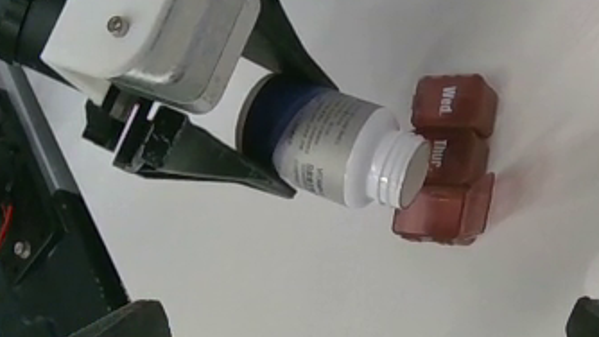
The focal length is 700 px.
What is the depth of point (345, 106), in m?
0.32
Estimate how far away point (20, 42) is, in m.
0.25
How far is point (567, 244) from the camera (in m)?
0.33
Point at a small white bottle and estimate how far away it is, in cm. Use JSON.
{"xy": [338, 146], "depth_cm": 31.3}
